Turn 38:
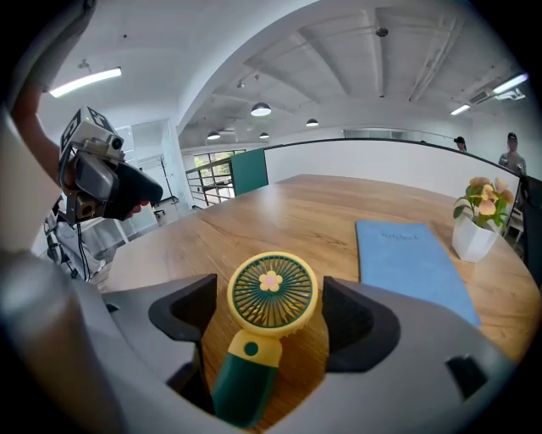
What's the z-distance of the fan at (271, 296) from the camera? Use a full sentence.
In camera coordinates, the fan at (271, 296) has a depth of 4.3 inches.
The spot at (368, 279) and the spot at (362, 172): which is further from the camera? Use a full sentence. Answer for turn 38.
Out of the spot at (368, 279) and the spot at (362, 172), the one further from the camera is the spot at (362, 172).
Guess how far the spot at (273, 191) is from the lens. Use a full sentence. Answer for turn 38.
The distance from the camera to the spot at (273, 191) is 20.9 inches.
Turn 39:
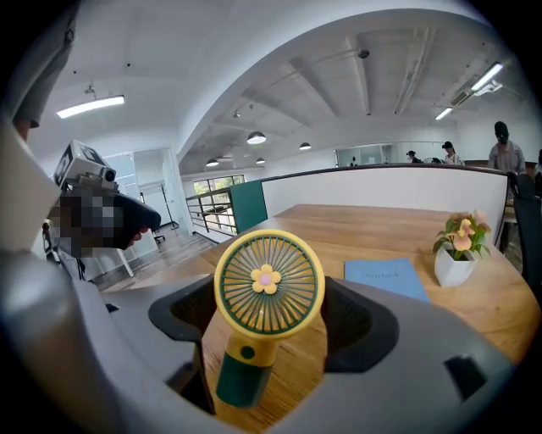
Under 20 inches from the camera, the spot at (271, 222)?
No
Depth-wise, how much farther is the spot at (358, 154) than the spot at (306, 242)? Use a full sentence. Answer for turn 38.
The difference in camera distance, the spot at (358, 154) minus the spot at (306, 242), is 15.4 inches.
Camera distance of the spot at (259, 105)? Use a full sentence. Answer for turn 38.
As far as I can tell, the spot at (259, 105) is 101.5 inches from the camera.
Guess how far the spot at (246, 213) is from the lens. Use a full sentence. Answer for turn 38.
The distance between the camera and the spot at (246, 213) comes out to 13.7 inches.
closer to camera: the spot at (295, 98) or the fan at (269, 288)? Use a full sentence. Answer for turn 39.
Of the spot at (295, 98) and the fan at (269, 288), the camera is closer to the fan at (269, 288).
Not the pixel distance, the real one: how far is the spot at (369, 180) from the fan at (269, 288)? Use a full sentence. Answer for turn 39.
A string stretched from the spot at (369, 180) to the fan at (269, 288) would measure 31.7 inches.
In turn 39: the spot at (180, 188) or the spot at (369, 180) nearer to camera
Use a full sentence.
Of the spot at (180, 188) and the spot at (369, 180), the camera is closer to the spot at (369, 180).
